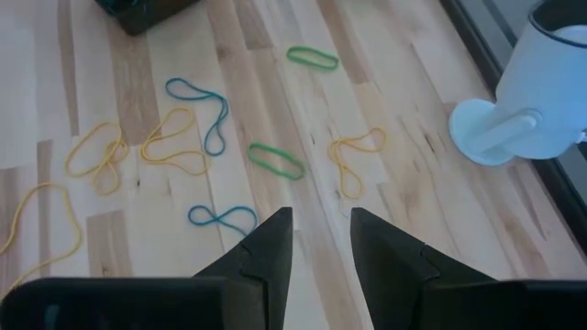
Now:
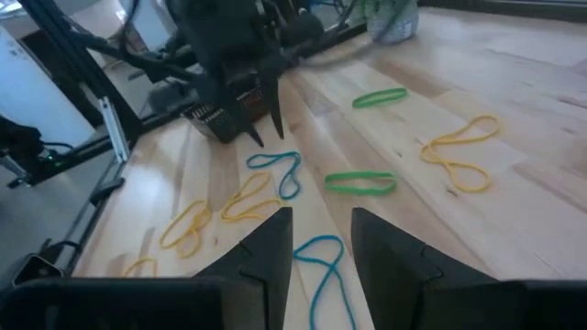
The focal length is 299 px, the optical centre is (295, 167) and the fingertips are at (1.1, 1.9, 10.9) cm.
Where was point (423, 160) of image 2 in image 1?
[328, 155]
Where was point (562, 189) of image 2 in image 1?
[393, 211]
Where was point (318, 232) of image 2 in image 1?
[239, 202]
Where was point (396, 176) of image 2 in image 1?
[306, 164]
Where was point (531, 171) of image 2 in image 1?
[385, 192]
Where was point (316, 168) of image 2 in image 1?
[242, 126]
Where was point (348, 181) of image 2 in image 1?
[268, 154]
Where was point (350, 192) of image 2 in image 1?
[268, 169]
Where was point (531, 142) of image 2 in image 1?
[395, 167]
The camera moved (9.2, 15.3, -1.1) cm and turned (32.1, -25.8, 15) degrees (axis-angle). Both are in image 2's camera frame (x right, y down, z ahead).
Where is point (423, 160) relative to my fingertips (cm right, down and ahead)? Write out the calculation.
Match in image 1: (328, 155)
Lens distortion: small
With the camera's turn undone = (328, 155) rotated by (-32.1, 25.8, -15) degrees = (525, 320)
Shift in y = 320 - 160 = 160 px
Pixels from centre = 320 - 167 = 153 px
Depth = (focal length * move down - pixels from centre * move ahead) / shift = (299 * 15.3 - 153 * (-1.1)) / 160 = (4574.7 - (-168.3)) / 160 = 4743 / 160 = 29.6 cm
Right of the camera = (x - centre x) * depth / focal length = (423 - 295) * 29.6 / 299 = 12.7 cm
Down from the camera = (y - centre y) * depth / focal length = (160 - 167) * 29.6 / 299 = -0.7 cm
From the fingertips = (right, down, depth) - fingertips = (12.7, -0.7, 29.6) - (1.1, 1.9, 10.9) = (11.6, -2.6, 18.7) cm
Between the fingers? no
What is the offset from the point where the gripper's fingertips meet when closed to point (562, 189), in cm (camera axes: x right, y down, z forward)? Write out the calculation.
Match in image 1: (393, 211)
Lens distortion: small
With the camera's turn undone = (393, 211) rotated by (-32.1, 25.8, -15) degrees = (711, 409)
Shift in y = 409 - 189 = 220 px
Pixels from centre = 409 - 167 = 242 px
Depth = (focal length * move down - pixels from centre * move ahead) / shift = (299 * 15.3 - 242 * (-1.1)) / 220 = (4574.7 - (-266.2)) / 220 = 4840.9 / 220 = 22.0 cm
Right of the camera ~ 20.0 cm
Down from the camera ~ 1.6 cm
From the fingertips = (right, down, depth) - fingertips = (20.0, 1.6, 22.0) - (1.1, 1.9, 10.9) = (18.9, -0.3, 11.1) cm
Between the fingers? no
